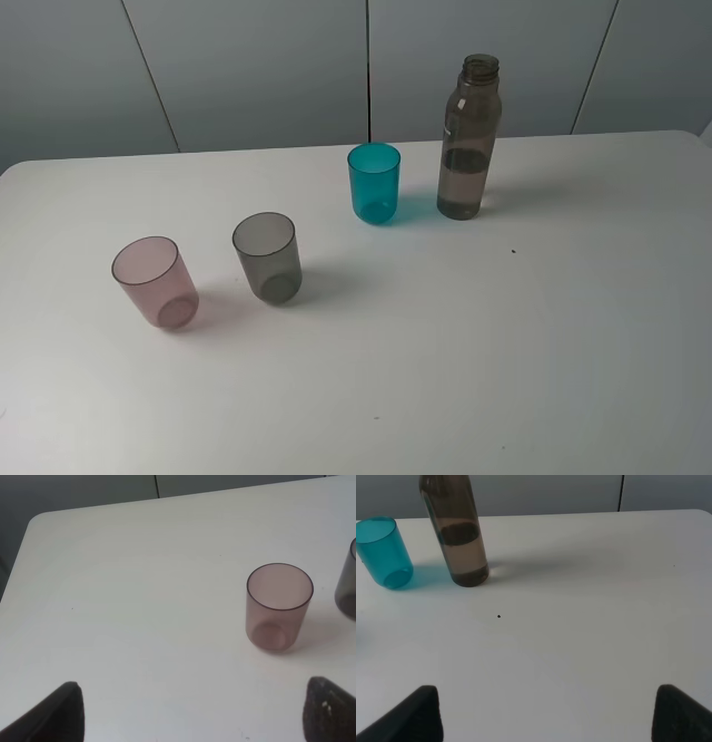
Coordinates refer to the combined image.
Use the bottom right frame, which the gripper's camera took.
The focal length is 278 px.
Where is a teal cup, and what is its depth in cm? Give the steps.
Pixel: (381, 553)
Edges: (369, 518), (396, 588)
Apparent size = √((396 − 369)² + (588 − 518)²) = 75 px
Physical size ≈ 12.2 cm
Depth = focal length × physical size ÷ apparent size = 278 × 12.2 ÷ 75 = 45.2 cm
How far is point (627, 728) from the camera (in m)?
0.323
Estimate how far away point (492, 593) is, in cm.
48.1
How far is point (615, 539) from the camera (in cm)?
56.4
